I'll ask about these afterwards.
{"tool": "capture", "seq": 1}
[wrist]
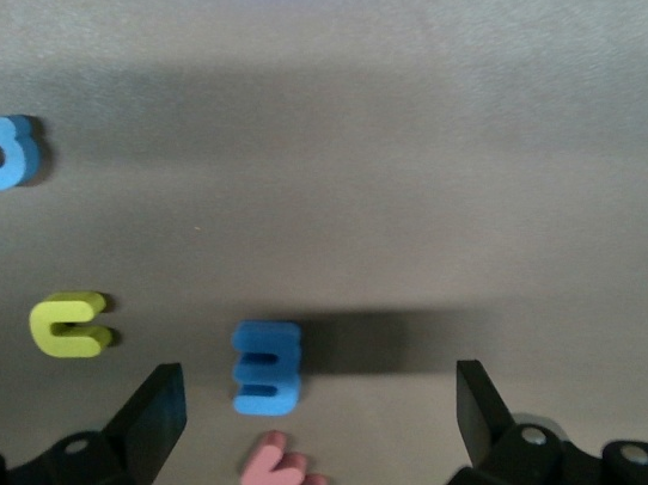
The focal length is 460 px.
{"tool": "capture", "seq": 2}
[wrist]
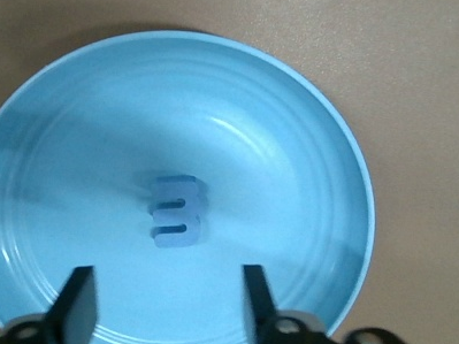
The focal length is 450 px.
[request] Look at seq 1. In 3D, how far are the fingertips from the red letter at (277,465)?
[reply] 2.2 inches
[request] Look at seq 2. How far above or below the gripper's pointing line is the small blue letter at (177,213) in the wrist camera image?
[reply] 0.3 inches up
